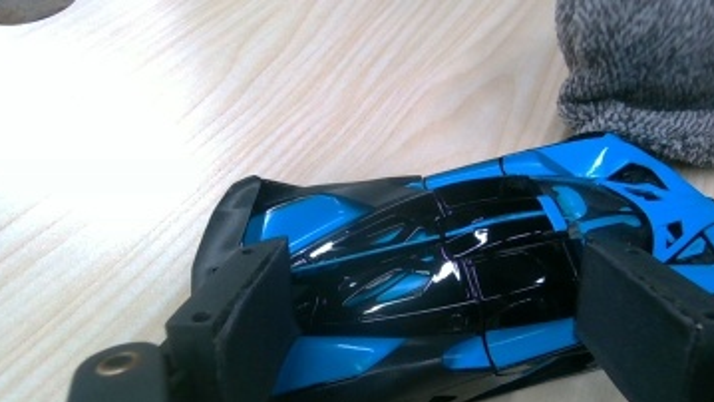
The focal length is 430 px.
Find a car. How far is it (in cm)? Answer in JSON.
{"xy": [436, 257], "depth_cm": 10.0}
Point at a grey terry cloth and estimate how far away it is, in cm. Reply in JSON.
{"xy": [665, 54], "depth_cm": 14.1}
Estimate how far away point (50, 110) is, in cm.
19.5
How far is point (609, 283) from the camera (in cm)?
7.9
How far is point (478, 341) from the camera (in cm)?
9.6
